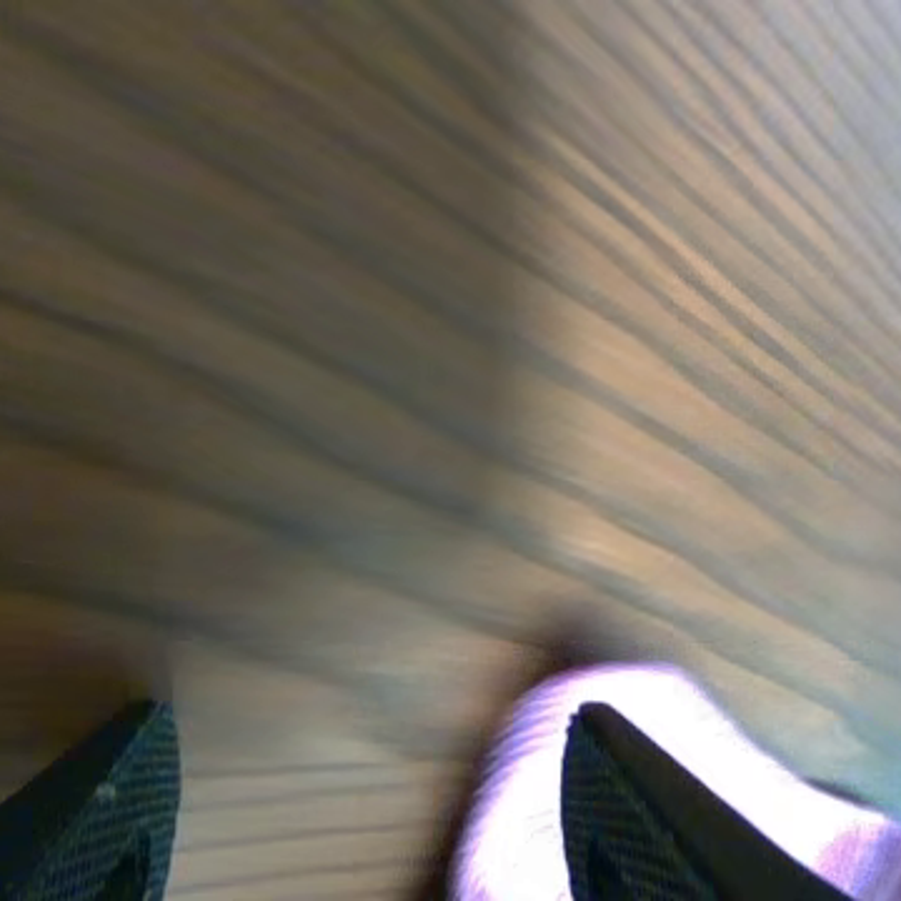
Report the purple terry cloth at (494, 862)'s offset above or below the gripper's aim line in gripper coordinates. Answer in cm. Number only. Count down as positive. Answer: 5.1
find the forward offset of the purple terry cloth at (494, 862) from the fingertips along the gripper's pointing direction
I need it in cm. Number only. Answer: 2.2
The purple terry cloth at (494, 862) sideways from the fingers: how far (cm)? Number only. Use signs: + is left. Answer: -2.4
